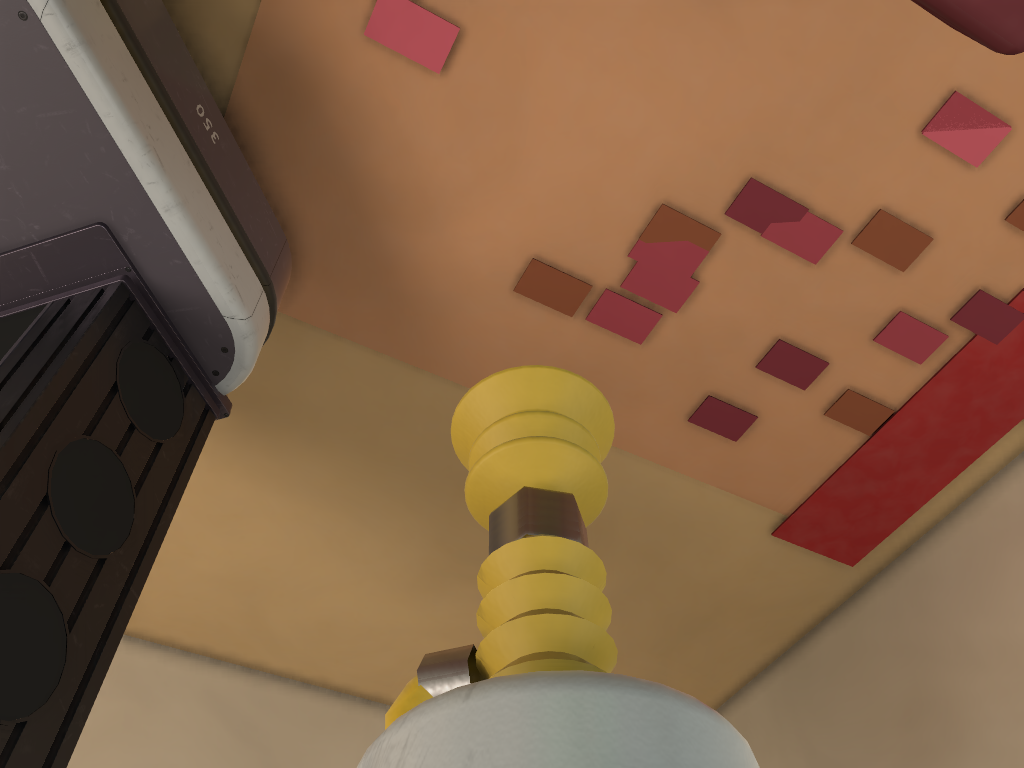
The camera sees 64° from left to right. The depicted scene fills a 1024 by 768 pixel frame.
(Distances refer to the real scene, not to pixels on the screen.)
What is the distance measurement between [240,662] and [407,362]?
89.1 cm

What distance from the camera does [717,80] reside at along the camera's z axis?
3.382ft

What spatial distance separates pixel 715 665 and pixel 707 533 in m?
0.429

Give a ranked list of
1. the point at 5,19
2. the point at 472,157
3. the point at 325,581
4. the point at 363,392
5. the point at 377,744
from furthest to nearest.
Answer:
1. the point at 325,581
2. the point at 363,392
3. the point at 472,157
4. the point at 5,19
5. the point at 377,744

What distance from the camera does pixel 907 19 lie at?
39.04 inches

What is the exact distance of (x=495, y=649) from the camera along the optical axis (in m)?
0.089

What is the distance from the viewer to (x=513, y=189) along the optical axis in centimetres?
111.3

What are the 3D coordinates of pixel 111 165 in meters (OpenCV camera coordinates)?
(-0.406, -0.221, 0.828)

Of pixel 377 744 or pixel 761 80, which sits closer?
pixel 377 744

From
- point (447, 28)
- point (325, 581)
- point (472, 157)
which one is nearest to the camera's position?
point (447, 28)

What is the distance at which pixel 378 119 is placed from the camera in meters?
1.052

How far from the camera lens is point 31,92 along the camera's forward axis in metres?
0.783

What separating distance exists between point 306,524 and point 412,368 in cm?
41.4

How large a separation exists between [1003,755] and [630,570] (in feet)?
2.163

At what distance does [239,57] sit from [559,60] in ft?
1.296

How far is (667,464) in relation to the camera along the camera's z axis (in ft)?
4.673

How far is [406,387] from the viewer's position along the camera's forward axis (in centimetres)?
131.7

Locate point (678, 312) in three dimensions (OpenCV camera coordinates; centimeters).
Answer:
(25.2, -10.8, 123.7)

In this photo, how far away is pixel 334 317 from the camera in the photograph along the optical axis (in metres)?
1.231

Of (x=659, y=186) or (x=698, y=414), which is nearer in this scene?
(x=659, y=186)

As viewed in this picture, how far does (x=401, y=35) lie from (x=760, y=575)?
1.193 m

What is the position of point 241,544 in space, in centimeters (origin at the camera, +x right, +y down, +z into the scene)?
(-50.7, 30.1, 153.1)
